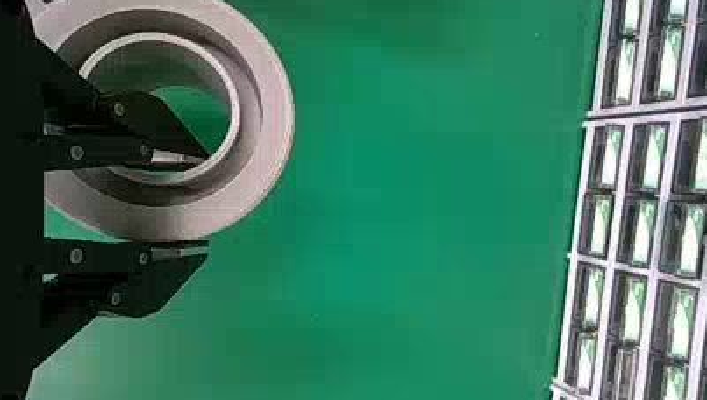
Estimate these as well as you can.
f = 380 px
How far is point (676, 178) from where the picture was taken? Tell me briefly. From the viewpoint of this photo, point (676, 178) is 14.3 inches away.
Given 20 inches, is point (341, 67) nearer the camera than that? Yes.
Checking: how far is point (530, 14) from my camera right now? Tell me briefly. The distance between the lens and point (530, 14) is 15.4 inches.
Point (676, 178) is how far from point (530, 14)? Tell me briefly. distance from point (530, 14) to point (676, 178) is roughly 8.7 inches
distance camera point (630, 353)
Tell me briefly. From the lens, point (630, 353) is about 15.3 inches away.
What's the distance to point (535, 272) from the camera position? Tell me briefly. The z-distance from the camera to point (535, 272) is 17.1 inches.
